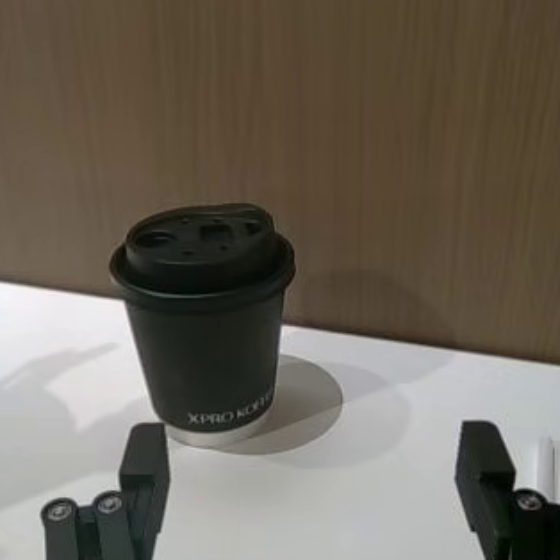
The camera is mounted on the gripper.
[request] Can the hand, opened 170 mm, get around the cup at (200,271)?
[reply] yes
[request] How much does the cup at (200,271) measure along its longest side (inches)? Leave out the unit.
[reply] 4.7
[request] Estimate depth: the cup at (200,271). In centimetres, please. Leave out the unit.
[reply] 31.2
